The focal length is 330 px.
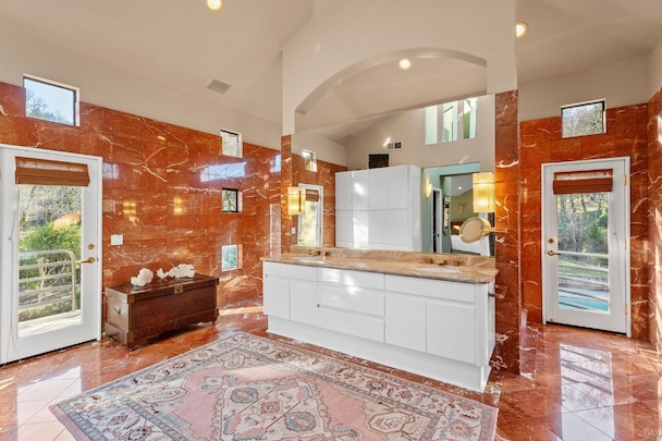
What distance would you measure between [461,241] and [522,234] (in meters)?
1.72

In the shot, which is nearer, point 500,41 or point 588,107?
point 500,41

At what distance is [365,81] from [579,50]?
7.49 ft

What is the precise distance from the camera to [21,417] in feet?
7.26

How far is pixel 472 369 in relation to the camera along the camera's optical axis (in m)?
2.55

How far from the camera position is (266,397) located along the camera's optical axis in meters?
2.42

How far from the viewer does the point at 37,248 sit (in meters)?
3.16

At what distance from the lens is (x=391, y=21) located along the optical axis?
3.28 meters

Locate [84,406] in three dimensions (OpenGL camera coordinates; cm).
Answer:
(-173, -131, -232)

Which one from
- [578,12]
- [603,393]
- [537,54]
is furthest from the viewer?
[537,54]

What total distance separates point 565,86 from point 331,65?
9.18 ft

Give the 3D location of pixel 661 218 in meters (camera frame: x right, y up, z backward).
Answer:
(3.21, 0.02, -3.13)

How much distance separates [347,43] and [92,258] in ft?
11.9

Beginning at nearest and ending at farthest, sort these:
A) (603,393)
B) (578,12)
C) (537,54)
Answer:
1. (603,393)
2. (578,12)
3. (537,54)

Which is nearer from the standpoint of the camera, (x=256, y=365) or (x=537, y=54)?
(x=256, y=365)

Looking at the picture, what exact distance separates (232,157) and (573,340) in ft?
16.0

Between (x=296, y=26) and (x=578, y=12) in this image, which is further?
(x=296, y=26)

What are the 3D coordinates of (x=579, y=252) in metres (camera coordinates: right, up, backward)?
(3.00, -0.38, -3.90)

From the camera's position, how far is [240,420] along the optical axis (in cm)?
216

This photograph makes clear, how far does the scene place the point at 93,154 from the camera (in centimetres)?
345

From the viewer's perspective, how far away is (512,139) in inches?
108

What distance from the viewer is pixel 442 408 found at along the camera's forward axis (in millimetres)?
2270

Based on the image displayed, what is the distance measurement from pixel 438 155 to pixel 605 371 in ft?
7.79
